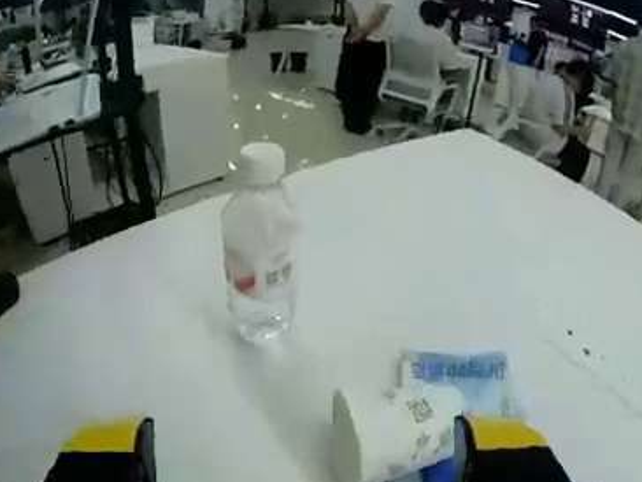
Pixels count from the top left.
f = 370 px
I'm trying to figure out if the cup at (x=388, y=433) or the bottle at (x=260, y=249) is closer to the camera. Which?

The cup.

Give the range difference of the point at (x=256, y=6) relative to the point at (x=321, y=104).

About 118.6 cm.

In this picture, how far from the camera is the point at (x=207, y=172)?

About 202.1 cm.

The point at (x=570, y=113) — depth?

About 188.4 cm.

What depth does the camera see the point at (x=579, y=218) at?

About 60.8 cm.

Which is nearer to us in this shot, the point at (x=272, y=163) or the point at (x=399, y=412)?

The point at (x=399, y=412).

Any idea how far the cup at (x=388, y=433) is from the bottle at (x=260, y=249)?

About 15.1 cm.

